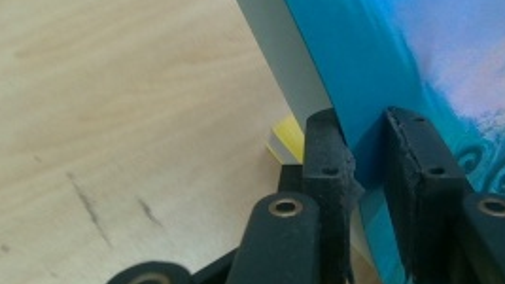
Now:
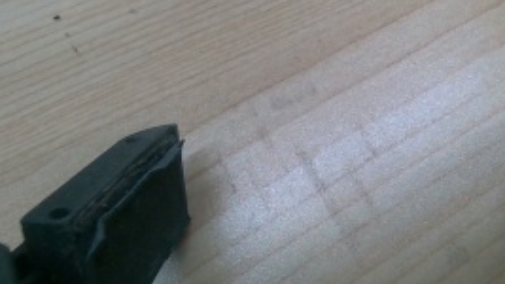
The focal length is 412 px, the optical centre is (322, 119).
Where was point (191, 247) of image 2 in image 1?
out of view
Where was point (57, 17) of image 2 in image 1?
out of view
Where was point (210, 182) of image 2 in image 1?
out of view
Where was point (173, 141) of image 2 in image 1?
on the gripper
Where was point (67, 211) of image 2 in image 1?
on the gripper
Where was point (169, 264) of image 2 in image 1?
out of view
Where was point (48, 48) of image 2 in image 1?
out of view
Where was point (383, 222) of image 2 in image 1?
out of view
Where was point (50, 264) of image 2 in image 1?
on the gripper
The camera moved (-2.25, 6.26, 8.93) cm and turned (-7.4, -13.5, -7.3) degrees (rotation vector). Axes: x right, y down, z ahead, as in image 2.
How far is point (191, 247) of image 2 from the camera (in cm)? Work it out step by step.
In image 1: out of view, so can't triangulate
Depth by eye ~ 9.8 cm
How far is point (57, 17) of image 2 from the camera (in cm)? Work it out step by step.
In image 1: out of view, so can't triangulate
Depth by eye ~ 12.0 cm
